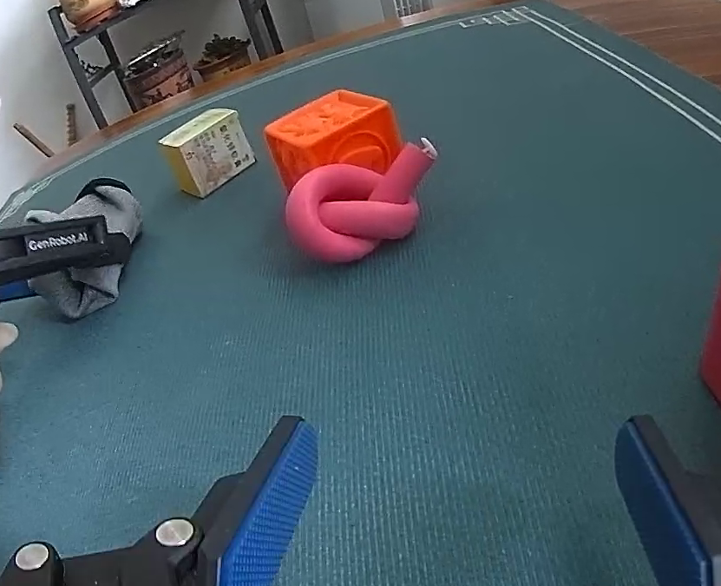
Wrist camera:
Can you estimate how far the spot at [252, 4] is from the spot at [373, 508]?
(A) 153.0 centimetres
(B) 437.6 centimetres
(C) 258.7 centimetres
(A)
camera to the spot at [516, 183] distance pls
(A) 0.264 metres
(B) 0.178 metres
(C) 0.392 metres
(A)
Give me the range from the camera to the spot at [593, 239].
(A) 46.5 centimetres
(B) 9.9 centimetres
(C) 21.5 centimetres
(C)
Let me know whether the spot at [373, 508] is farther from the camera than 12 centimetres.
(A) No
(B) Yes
(B)
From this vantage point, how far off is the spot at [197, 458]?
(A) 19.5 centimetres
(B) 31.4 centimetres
(A)
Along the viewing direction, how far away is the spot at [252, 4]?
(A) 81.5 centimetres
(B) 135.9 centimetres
(B)
